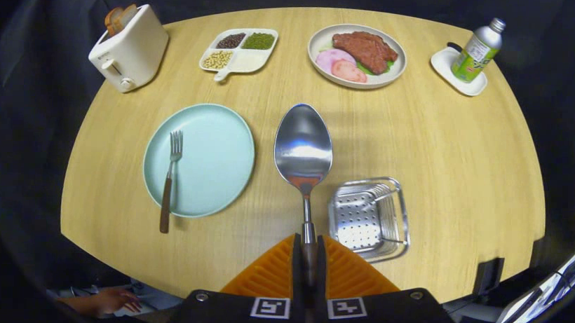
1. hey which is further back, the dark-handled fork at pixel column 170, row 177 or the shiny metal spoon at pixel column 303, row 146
The dark-handled fork sits farther back.
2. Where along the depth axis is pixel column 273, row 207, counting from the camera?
Depth: 33.5 cm.
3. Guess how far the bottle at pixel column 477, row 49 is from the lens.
27.1 cm from the camera.
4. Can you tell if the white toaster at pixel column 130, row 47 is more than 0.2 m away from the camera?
yes
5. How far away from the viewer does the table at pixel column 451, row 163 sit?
The depth is 31.7 cm.
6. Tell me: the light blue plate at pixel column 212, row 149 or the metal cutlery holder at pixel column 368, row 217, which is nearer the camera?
The metal cutlery holder.
